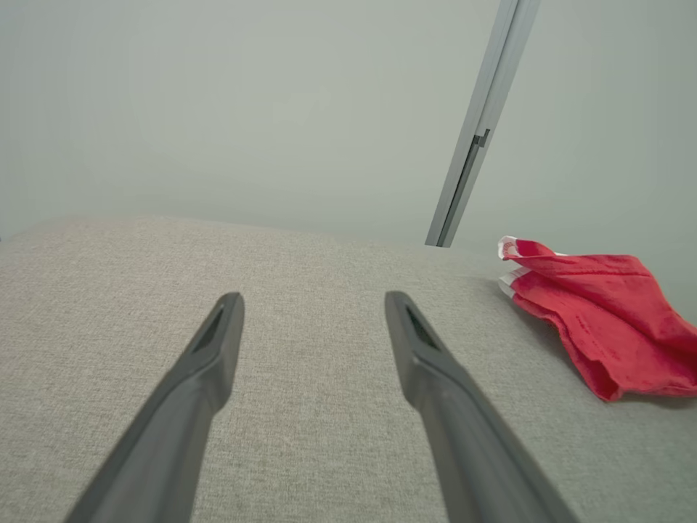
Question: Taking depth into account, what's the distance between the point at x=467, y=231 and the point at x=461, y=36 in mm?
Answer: 390 mm

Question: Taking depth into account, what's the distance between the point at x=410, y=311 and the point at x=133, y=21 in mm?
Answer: 758 mm

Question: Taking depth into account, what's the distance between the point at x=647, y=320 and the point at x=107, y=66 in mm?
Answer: 850 mm

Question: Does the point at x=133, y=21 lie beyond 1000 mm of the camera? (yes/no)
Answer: no

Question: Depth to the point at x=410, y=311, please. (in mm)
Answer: 96 mm

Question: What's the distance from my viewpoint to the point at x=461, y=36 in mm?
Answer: 659 mm

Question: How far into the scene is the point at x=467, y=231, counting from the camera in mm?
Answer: 843 mm

